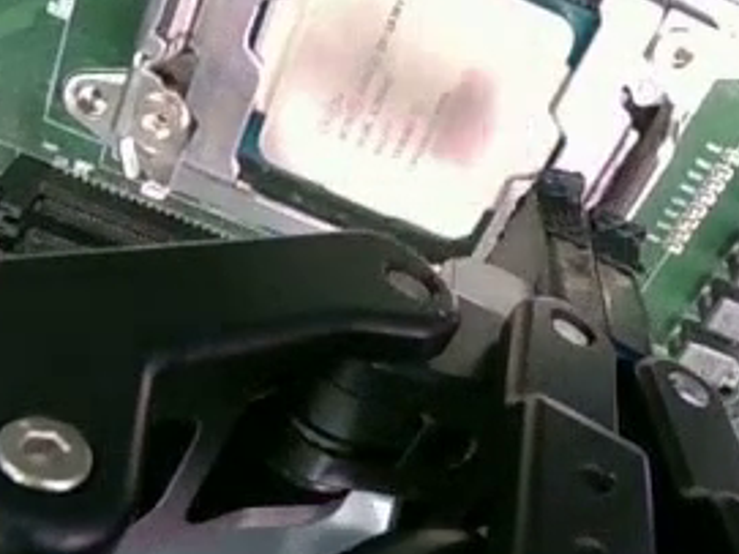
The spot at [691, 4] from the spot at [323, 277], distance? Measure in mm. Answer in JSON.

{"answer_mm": 86}

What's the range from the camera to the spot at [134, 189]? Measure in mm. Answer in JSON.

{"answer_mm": 196}

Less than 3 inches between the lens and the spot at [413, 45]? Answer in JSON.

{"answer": false}

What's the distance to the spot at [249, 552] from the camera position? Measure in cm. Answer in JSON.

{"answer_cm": 20.8}

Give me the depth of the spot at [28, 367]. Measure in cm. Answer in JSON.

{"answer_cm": 8.0}

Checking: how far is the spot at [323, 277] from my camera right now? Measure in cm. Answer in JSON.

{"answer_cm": 10.7}

